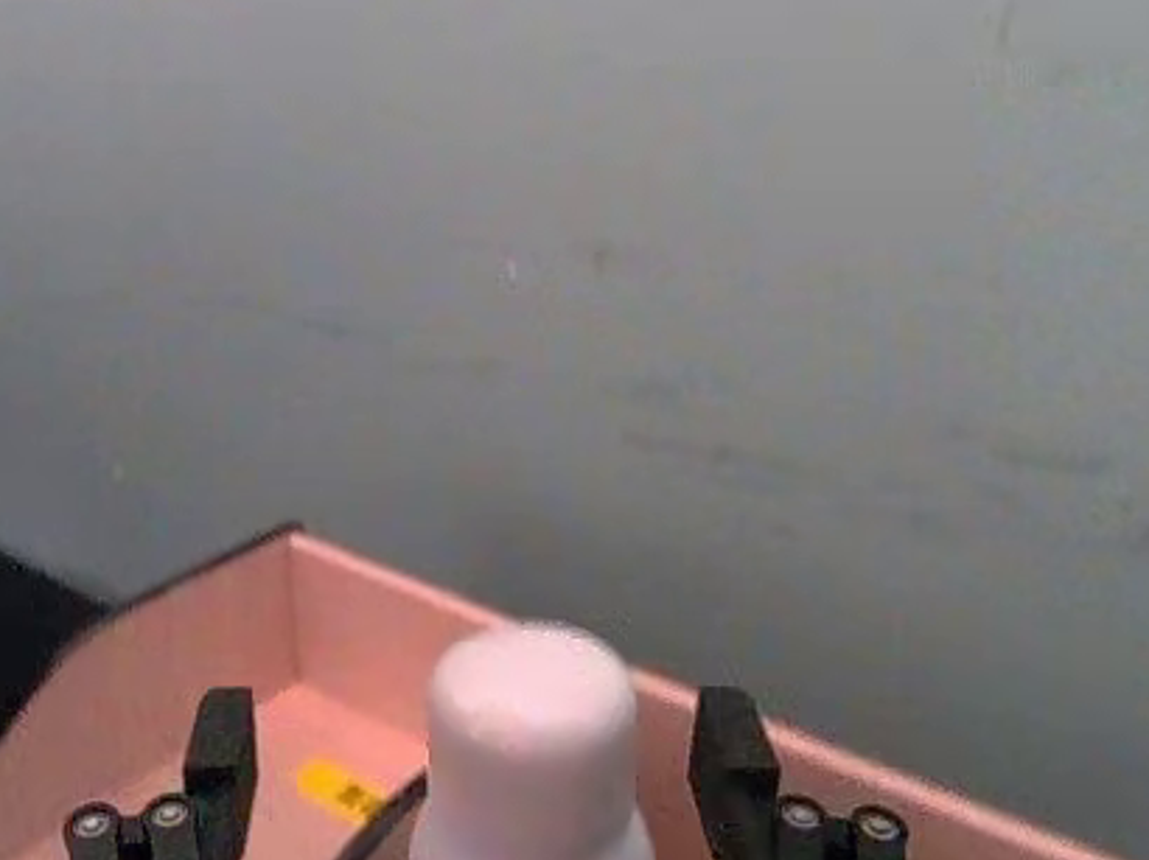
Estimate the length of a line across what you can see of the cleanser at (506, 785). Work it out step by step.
Real size ≈ 3.5 cm
Opposite edges: (430, 781), (637, 794)
Apparent size = sqrt((637 - 430)^2 + (794 - 781)^2) = 207 px
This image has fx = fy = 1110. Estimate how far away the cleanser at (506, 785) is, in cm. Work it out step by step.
Distance from the camera = focal length * real size / apparent size = 1110 * 3.5 / 207 = 18.8 cm
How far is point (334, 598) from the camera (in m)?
0.345
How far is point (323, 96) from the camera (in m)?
0.398
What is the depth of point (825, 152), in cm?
29.4
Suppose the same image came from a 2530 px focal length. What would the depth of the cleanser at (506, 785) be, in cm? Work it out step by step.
Distance from the camera = focal length * real size / apparent size = 2530 * 3.5 / 207 = 42.8 cm
